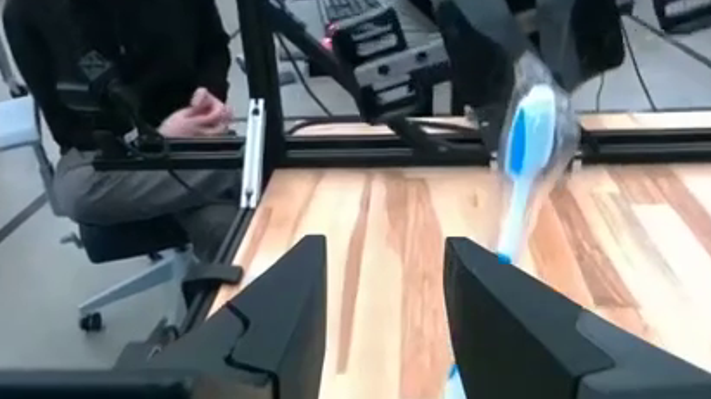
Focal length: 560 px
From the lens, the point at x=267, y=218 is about 70 centimetres away.
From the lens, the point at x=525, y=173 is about 19 centimetres away.
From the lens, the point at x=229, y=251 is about 65 centimetres away.
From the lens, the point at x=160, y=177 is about 111 centimetres away.
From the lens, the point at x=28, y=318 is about 192 centimetres away.
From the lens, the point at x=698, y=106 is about 323 centimetres away.
